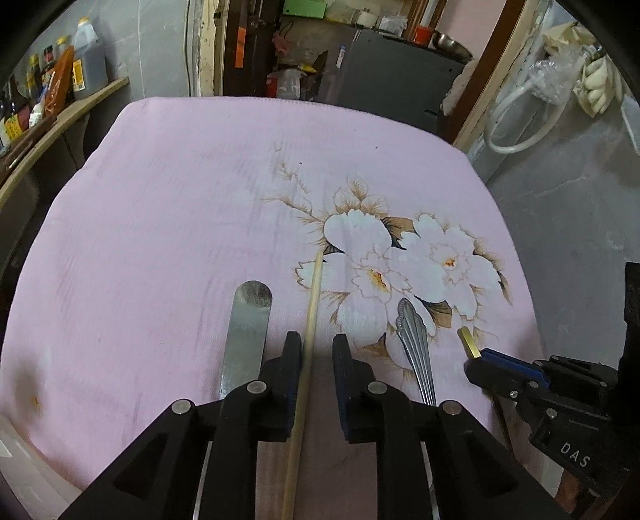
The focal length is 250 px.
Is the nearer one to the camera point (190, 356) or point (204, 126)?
point (190, 356)

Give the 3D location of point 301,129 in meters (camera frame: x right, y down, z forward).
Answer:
(-0.015, -0.155, 0.221)

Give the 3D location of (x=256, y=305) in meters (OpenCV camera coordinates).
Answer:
(-0.032, 0.014, 0.131)

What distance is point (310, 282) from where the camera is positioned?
0.144 m

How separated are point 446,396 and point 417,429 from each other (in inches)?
2.95

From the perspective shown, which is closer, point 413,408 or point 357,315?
point 413,408

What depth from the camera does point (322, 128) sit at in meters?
0.228

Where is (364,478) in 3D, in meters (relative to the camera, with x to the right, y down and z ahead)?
(0.024, 0.100, 0.092)

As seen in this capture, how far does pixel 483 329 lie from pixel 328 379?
4.86 inches

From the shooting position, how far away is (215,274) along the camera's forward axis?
0.440 ft

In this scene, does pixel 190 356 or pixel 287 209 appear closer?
pixel 190 356

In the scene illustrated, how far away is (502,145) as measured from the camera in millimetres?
460

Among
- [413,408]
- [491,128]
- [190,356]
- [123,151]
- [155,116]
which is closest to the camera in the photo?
[413,408]

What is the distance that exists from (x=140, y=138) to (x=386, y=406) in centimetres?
29.4

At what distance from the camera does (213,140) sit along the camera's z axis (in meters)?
0.190

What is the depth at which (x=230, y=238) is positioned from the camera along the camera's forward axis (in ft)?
0.485

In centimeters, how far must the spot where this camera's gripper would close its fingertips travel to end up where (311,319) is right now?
1.3

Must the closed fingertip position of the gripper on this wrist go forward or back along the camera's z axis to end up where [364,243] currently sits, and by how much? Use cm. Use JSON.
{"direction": "forward", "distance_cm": 3.6}

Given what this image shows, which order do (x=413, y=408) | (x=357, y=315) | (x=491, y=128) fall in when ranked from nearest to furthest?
(x=413, y=408) < (x=357, y=315) < (x=491, y=128)

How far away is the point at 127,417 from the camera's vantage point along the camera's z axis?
0.084 m

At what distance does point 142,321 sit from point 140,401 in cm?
4.5

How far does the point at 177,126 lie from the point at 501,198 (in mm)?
773

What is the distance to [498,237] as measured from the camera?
20.6 centimetres

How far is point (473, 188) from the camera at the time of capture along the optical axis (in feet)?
0.773

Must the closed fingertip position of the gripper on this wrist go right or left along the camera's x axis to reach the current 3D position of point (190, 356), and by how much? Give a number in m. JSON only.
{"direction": "left", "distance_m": 0.064}

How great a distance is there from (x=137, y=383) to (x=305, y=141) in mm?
236

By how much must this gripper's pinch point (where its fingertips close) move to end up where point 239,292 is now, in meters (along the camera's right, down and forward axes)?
(-0.042, -0.027, 0.002)
